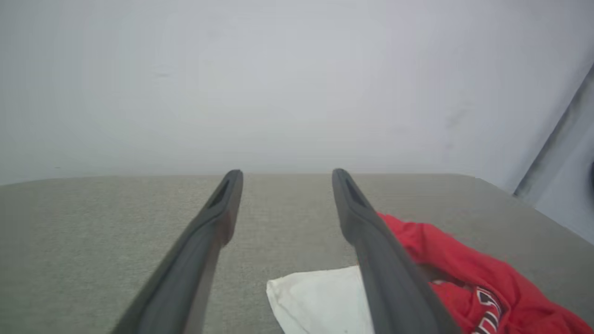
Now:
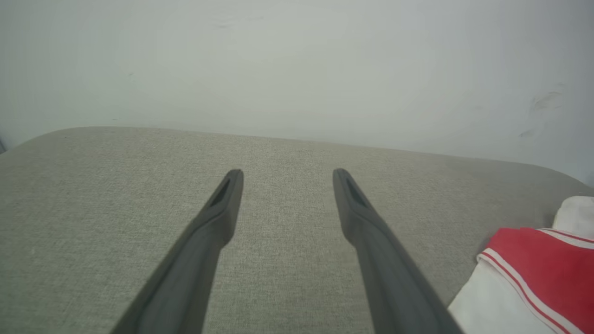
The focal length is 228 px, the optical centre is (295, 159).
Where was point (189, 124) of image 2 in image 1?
[136, 166]
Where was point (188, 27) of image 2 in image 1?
[128, 77]
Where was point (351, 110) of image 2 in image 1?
[293, 141]
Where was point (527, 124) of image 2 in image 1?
[448, 139]
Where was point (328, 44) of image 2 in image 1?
[265, 85]
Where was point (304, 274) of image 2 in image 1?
[231, 308]
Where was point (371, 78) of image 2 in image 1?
[308, 112]
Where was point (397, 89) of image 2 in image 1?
[332, 119]
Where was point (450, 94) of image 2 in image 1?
[378, 120]
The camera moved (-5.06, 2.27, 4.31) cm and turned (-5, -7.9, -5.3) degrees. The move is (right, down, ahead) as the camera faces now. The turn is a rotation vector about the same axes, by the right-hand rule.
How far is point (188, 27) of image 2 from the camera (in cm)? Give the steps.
Same point in image 1: (128, 77)
Lens distortion: small
With the camera's turn undone = (128, 77) rotated by (5, 7.9, 5.3) degrees = (176, 49)
Parallax in y = 49 − 27 = 22 px
Pixels from centre = 49 − 159 = -110 px
Depth = (focal length × move down − pixels from centre × move ahead) ÷ parallax = (228 × 2.27 − (-110) × 4.31) ÷ 22 = (517.56 − (-474.1)) ÷ 22 = 991.66 ÷ 22 = 45.1 cm
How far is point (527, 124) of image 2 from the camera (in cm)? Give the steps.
Same point in image 1: (448, 139)
Lens distortion: too large to triangulate
Depth ≈ 61.5 cm
